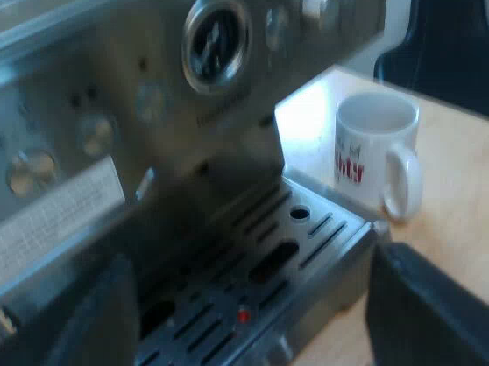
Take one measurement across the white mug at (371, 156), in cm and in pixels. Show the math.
True span ~ 8.4 cm
Edges: (335, 156), (416, 156)
Span in the image = 416 - 335 = 81 px
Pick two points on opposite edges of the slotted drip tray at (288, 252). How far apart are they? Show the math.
True span ~ 12.1 cm
Edges: (205, 240), (302, 345)
Span in the image = sqrt((302 - 205)**2 + (345 - 240)**2) = 143 px
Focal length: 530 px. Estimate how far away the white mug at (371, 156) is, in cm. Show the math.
Distance = focal length * true span / span in the image = 530 * 8.4 / 81 = 55.0 cm
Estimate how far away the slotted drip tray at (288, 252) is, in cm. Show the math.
Distance = focal length * true span / span in the image = 530 * 12.1 / 143 = 44.8 cm
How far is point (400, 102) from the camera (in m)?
0.554
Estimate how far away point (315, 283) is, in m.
0.430
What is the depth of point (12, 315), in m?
0.360
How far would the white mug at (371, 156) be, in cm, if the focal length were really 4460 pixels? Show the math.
Distance = focal length * true span / span in the image = 4460 * 8.4 / 81 = 462.5 cm
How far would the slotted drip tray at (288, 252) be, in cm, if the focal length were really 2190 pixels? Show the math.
Distance = focal length * true span / span in the image = 2190 * 12.1 / 143 = 185.3 cm
